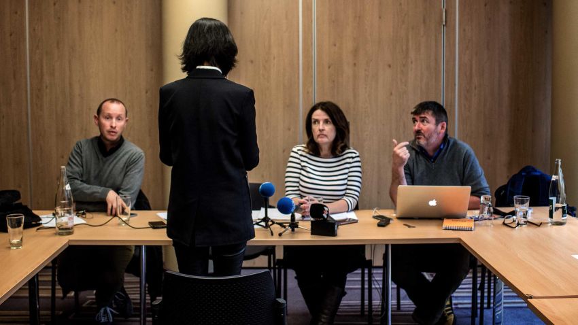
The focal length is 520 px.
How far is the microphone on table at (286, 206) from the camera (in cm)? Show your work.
Opposite edges: (276, 205), (295, 205)
Physical size ~ 9.6 cm
Size in the image = 295 - 276 = 19 px
Depth = focal length * physical size / size in the image = 520 * 9.6 / 19 = 262.7 cm
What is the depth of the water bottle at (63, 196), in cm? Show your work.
Opposite edges: (64, 165), (64, 235)
Physical size ~ 35.7 cm
Size in the image = 235 - 165 = 70 px
Depth = focal length * physical size / size in the image = 520 * 35.7 / 70 = 265.2 cm
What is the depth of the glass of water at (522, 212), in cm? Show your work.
Opposite edges: (521, 195), (523, 226)
Physical size ~ 16.2 cm
Size in the image = sqrt((523 - 521)**2 + (226 - 195)**2) = 31 px
Depth = focal length * physical size / size in the image = 520 * 16.2 / 31 = 271.7 cm
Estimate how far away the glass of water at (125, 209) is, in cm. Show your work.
Opposite edges: (126, 196), (123, 225)
Physical size ~ 16.9 cm
Size in the image = sqrt((126 - 123)**2 + (225 - 196)**2) = 29 px
Depth = focal length * physical size / size in the image = 520 * 16.9 / 29 = 303.0 cm
